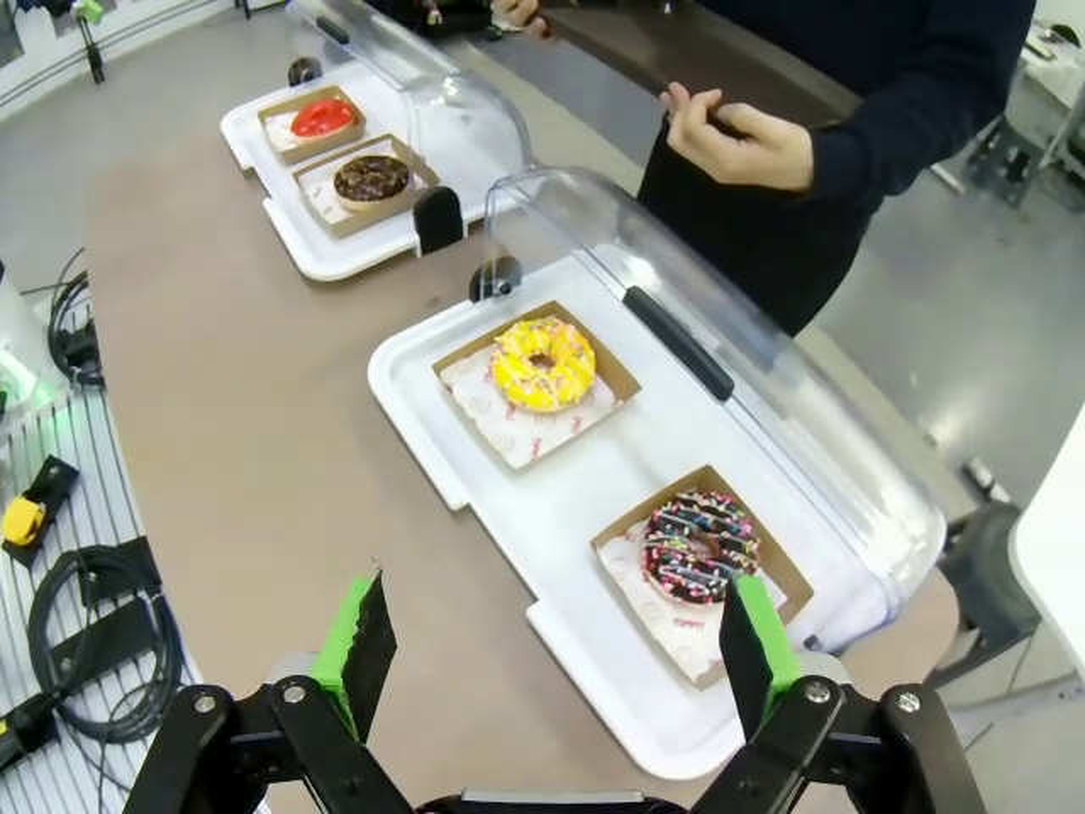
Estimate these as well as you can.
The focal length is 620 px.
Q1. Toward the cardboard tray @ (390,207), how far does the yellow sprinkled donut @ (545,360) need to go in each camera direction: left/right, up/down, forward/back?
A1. 17.7 cm left, 18.9 cm up and 10.2 cm forward

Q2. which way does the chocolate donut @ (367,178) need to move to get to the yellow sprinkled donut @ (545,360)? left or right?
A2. right

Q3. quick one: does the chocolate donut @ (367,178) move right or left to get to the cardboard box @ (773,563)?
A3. right

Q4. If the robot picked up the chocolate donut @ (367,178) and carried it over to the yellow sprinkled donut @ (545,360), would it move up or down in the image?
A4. down

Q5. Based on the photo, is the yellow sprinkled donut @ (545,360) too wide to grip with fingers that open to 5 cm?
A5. yep

